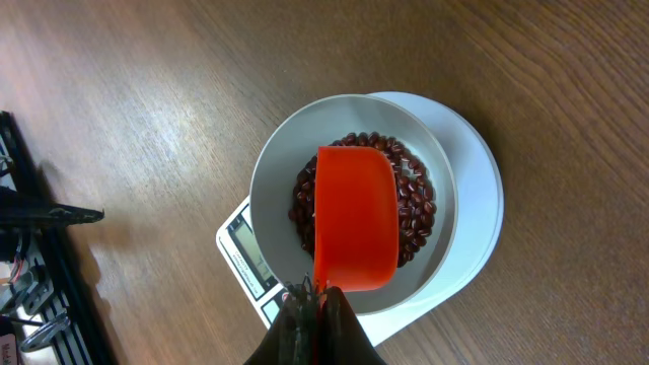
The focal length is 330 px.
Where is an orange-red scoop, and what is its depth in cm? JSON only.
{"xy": [357, 219], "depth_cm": 11.0}
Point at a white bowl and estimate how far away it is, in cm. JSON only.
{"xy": [341, 115], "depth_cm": 20.3}
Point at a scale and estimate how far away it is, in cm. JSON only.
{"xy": [481, 201], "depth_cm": 19.5}
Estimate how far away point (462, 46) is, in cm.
23.9
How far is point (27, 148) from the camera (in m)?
0.47
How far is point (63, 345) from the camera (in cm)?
38.7
